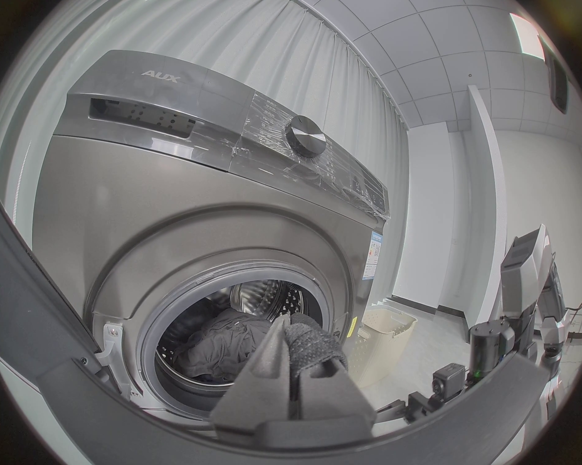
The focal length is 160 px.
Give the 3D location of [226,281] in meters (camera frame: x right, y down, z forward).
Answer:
(-0.072, 0.055, 0.166)

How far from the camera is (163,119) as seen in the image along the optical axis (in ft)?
0.348

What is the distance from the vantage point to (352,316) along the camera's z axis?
12.94 inches

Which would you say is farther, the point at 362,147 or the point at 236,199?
the point at 362,147

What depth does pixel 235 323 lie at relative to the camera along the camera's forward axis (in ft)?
1.234

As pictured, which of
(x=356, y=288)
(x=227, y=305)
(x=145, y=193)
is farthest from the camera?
(x=227, y=305)

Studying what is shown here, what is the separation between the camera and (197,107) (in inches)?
4.60

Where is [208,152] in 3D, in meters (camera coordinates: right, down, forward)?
(-0.081, -0.079, 0.137)

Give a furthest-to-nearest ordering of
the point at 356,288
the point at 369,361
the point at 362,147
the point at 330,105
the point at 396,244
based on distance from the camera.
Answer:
the point at 396,244 → the point at 362,147 → the point at 330,105 → the point at 369,361 → the point at 356,288

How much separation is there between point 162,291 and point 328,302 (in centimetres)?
25.2

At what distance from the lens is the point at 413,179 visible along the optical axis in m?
2.056

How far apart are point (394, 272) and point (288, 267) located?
2.458 m

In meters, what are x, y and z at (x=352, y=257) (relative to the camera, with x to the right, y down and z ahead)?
(0.120, 0.048, 0.297)

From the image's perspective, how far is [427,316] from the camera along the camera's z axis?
149.8cm

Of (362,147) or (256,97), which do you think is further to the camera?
(362,147)

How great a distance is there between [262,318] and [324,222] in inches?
13.46

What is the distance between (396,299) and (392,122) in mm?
2537

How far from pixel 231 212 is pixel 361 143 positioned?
4.910 ft

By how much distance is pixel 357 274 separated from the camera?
1.037 ft

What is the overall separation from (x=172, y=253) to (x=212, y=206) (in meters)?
0.064

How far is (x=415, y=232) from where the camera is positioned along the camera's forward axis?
1973 millimetres

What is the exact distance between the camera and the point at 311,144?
18.9cm

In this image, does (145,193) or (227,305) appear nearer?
(145,193)
